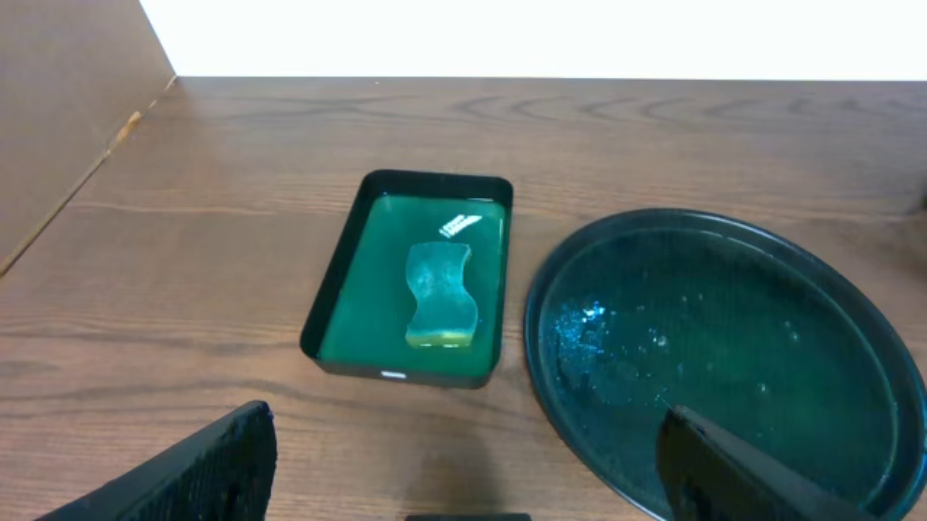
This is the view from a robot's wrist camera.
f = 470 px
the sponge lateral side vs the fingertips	Left.
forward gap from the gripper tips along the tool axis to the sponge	31.0 cm.
